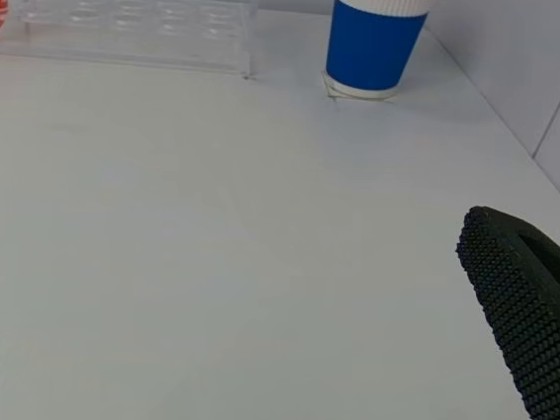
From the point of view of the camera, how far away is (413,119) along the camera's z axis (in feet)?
1.692

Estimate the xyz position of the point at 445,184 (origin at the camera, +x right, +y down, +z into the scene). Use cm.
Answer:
(10.4, -1.5, 44.3)

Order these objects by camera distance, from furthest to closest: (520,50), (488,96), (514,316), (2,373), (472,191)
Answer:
(488,96) → (520,50) → (472,191) → (2,373) → (514,316)

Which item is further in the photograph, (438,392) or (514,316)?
(438,392)

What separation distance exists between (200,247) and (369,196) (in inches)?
4.92

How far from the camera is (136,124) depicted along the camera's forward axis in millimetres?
440

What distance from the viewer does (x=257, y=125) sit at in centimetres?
46.8

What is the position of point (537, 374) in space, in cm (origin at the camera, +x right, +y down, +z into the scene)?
(3.9, 2.5, 10.5)

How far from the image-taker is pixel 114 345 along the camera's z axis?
273mm

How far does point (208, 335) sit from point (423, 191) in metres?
0.198

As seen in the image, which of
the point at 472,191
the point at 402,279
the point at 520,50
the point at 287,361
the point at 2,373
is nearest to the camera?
the point at 2,373

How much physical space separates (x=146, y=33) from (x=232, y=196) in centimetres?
24.6

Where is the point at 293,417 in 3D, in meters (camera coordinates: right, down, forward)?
(0.005, 0.085, 0.262)

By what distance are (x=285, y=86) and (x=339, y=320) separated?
0.858 feet

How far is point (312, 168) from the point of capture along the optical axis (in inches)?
16.98

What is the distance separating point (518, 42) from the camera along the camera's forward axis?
20.87 inches

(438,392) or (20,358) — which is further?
(438,392)

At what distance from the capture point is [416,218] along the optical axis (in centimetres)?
40.3

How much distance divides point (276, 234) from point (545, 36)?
0.863ft

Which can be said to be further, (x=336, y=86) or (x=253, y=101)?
(x=336, y=86)

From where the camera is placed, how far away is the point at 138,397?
253mm

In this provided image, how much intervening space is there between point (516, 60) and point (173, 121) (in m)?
0.266

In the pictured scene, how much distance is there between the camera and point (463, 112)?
54.1 centimetres
